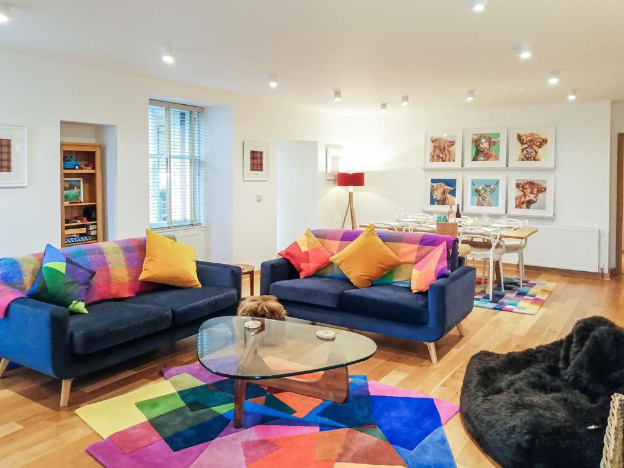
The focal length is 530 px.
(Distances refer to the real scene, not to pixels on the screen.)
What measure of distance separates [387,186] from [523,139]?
7.52 ft

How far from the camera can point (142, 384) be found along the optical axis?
350cm

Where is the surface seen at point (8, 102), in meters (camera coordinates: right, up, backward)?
(-2.68, 1.16, -4.65)

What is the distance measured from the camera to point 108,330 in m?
3.29

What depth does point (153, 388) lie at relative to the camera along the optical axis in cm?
341

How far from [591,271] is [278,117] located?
4.94 meters

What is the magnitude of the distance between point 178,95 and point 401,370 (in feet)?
13.6

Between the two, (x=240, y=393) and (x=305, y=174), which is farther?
(x=305, y=174)

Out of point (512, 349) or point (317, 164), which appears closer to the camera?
point (512, 349)

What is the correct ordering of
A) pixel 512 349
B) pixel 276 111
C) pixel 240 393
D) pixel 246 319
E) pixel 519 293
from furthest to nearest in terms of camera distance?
pixel 276 111 → pixel 519 293 → pixel 512 349 → pixel 246 319 → pixel 240 393

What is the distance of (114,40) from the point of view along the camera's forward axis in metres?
4.24

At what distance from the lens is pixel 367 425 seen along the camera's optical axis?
9.73ft

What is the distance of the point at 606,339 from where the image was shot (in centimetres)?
293

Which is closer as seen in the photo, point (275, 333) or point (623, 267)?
point (275, 333)

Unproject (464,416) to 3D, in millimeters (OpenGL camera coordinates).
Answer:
(882, -1055, -3049)

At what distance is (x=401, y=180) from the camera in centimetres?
888

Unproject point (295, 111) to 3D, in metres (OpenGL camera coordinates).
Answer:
(-0.25, 1.85, -7.94)

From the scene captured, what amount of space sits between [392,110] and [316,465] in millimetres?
6671

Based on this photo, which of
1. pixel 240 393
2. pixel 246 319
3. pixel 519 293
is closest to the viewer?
pixel 240 393

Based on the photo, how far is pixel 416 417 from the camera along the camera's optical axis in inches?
121

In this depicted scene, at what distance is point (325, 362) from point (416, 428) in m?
0.65

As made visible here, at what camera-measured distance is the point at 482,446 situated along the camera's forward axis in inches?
109

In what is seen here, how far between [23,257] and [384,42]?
3119mm
